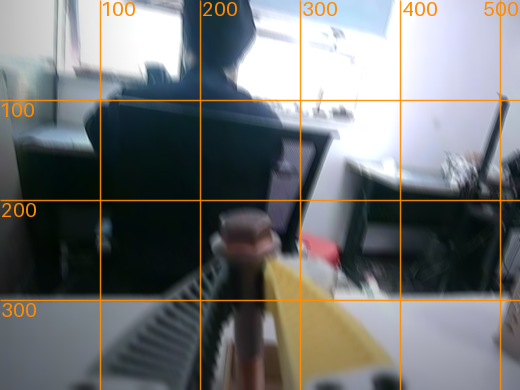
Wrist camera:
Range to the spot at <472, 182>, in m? Around 1.71 meters
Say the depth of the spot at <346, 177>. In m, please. Around 2.18 meters
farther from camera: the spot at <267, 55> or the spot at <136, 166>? The spot at <267, 55>
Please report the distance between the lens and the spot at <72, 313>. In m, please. Around 0.45 meters
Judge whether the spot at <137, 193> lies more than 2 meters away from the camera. No
